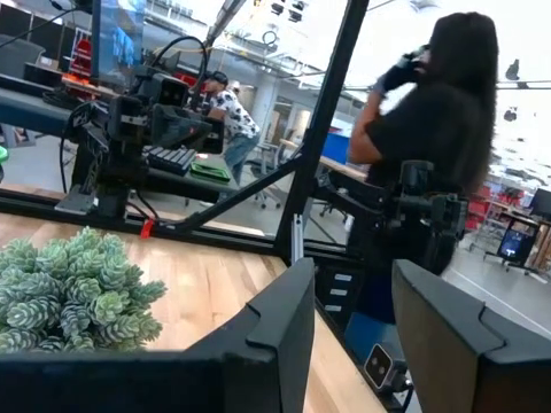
I'd like the distance from the camera to the plant.
27.4 cm
Can you see if the plant is left of the fingertips?
Yes
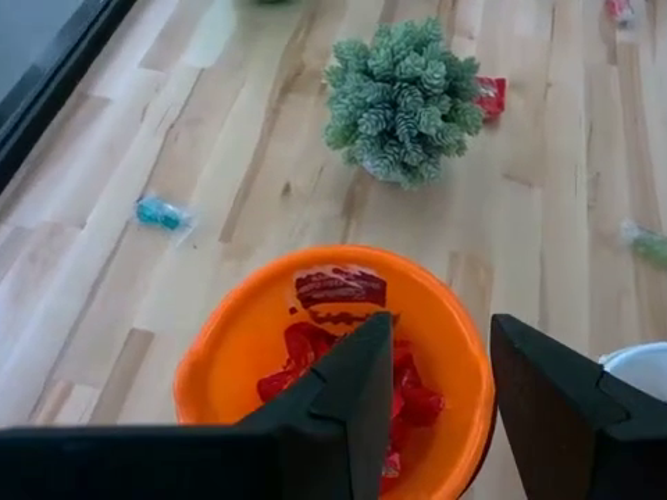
I'd like the distance from the camera to the orange bowl at 232,354.
27.3 cm
Can you see if the orange bowl at 232,354 is left of the fingertips?
Yes
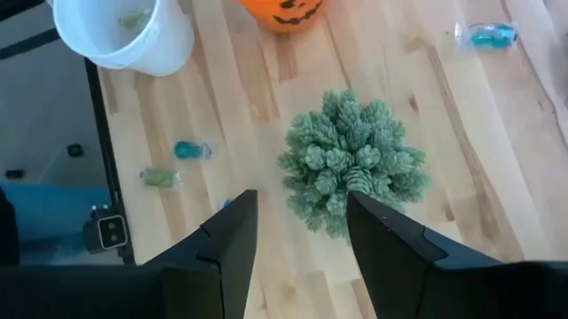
I'd like the distance from the camera to the plant at 356,159.
25.9 cm
Can you see if the plant at 356,159 is left of the fingertips?
No
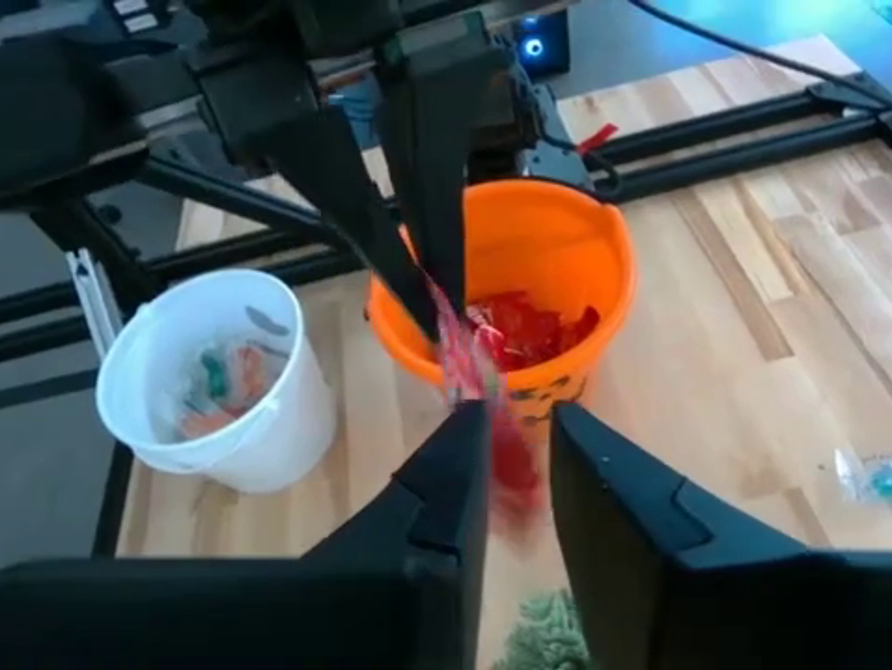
I'd like the distance from the camera to the orange bucket at 523,327.
44.1 cm
